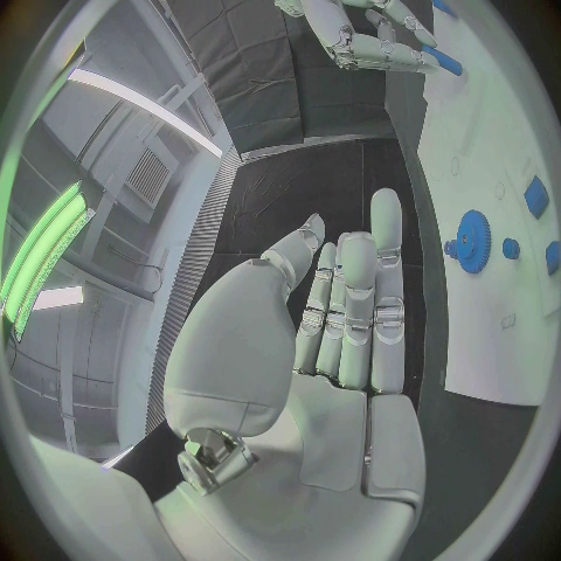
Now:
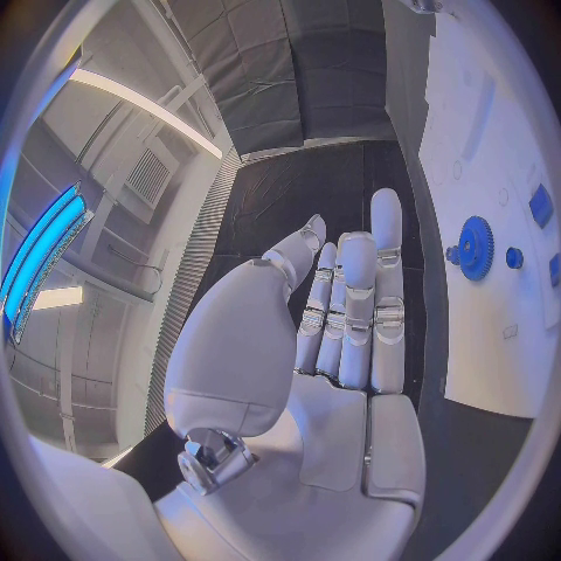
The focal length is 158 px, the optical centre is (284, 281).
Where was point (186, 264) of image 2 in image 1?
[187, 263]
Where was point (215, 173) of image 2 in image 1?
[215, 172]
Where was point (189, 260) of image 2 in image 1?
[190, 258]
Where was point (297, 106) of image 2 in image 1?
[296, 105]
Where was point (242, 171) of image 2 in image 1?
[242, 169]
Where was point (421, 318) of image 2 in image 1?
[420, 315]
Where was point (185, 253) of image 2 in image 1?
[185, 252]
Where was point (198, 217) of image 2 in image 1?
[198, 216]
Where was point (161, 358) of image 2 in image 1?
[162, 356]
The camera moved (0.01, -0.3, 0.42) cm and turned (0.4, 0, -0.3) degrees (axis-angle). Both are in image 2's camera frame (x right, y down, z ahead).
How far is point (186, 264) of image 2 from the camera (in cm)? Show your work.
In image 1: (187, 263)
Lens distortion: too large to triangulate
Depth by eye ≈ 117.3 cm
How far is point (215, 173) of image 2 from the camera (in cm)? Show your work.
In image 1: (215, 172)
Lens distortion: too large to triangulate
Depth by eye ≈ 145.4 cm
